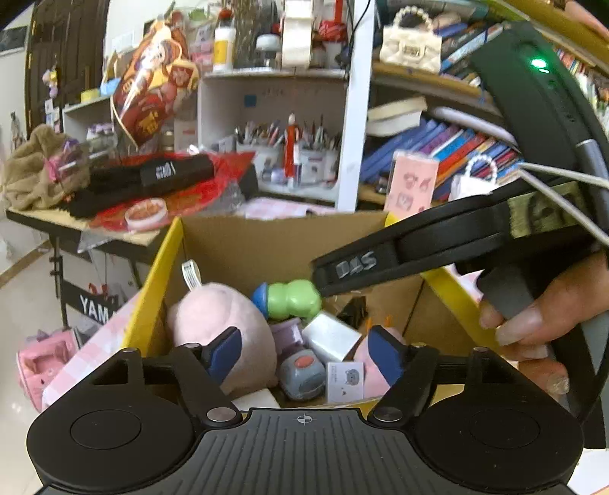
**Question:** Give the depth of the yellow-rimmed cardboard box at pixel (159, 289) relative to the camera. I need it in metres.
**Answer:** About 0.194 m.

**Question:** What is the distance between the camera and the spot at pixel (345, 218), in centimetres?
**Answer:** Roughly 30.6 cm.

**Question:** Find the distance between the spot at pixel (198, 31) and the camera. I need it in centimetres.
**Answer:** 67.5 cm.

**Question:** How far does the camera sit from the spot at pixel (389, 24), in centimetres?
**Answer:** About 40.9 cm from the camera.

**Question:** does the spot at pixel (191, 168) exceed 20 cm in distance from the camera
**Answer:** yes

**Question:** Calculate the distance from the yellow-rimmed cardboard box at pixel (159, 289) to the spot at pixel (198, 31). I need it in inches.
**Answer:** Estimated: 38.2 in.

